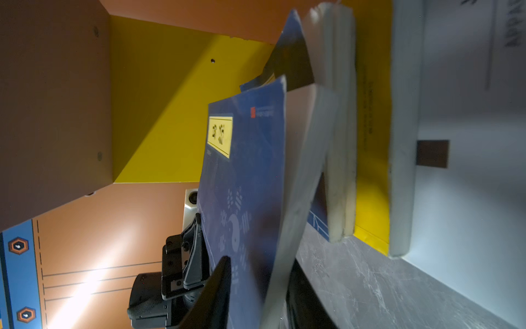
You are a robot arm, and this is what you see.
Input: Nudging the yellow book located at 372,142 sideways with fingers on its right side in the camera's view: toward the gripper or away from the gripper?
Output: Toward the gripper
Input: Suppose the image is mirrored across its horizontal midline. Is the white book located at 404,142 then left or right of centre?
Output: Right
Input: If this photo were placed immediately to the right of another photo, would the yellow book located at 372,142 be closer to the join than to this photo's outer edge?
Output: No
